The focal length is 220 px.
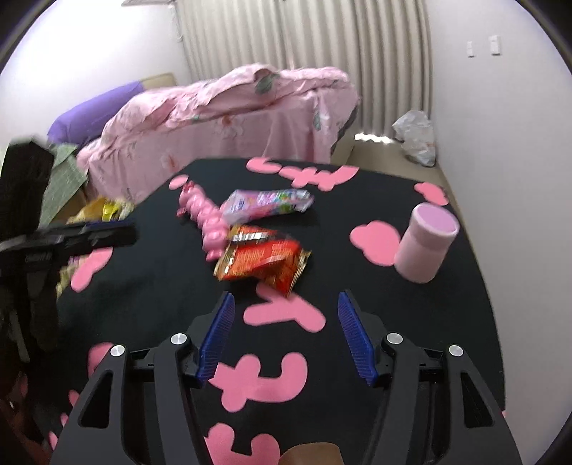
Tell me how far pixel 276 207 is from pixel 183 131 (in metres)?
0.551

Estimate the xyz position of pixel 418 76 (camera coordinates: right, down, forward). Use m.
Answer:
(1.223, -1.522, 1.346)

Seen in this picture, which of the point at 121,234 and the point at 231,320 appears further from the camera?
the point at 121,234

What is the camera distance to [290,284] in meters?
0.195

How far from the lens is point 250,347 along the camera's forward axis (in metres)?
0.162

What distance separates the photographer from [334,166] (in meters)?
0.395

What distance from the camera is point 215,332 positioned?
0.282 feet

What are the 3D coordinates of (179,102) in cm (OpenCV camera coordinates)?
(-39.6, -50.9, 62.8)

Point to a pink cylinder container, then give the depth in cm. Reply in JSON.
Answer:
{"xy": [425, 243], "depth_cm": 17.2}

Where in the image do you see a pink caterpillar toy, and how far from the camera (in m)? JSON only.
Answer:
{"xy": [206, 214], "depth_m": 0.256}

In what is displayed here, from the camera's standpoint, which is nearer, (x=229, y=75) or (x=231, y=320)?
(x=231, y=320)

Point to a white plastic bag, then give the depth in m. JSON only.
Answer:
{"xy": [417, 138], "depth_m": 1.374}

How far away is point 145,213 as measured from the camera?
312 mm

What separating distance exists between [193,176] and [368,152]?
5.522ft

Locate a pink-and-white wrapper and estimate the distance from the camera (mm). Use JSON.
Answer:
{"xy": [266, 205], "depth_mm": 281}

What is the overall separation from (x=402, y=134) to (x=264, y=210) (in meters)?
1.709

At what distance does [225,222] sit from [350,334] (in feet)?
0.631

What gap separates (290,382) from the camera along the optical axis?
13.9cm

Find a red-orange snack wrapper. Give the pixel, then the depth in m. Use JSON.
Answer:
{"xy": [262, 258], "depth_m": 0.195}

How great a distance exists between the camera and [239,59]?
1836 mm

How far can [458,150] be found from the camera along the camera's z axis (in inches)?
37.34

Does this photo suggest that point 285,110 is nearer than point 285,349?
No
